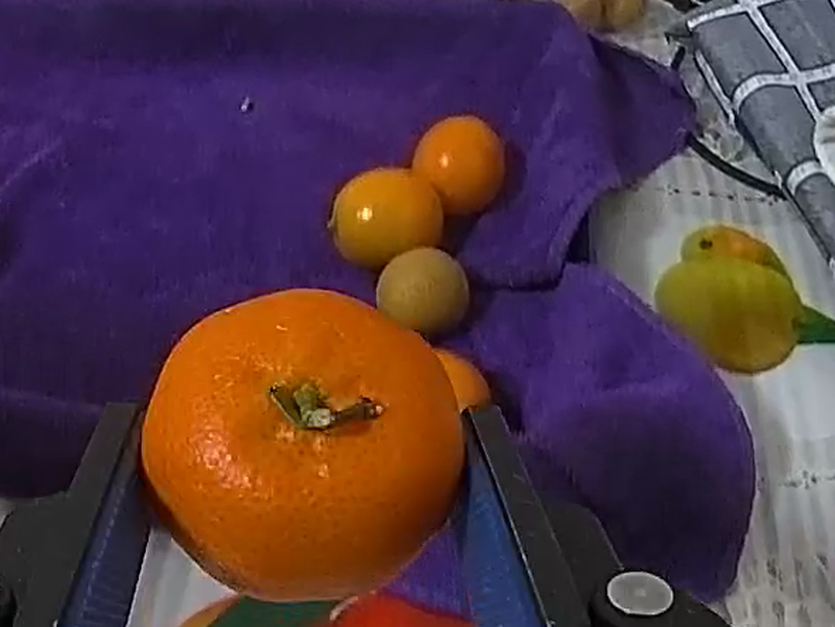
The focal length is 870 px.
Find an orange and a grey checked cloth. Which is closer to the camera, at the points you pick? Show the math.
Orange: at (303, 446), depth ≈ 9.7 cm
Grey checked cloth: at (791, 31), depth ≈ 29.7 cm
Comparison: 9.7 < 29.7
Closer to the camera: orange
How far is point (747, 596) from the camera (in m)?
0.190
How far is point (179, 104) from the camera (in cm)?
35.4
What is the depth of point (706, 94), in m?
0.335
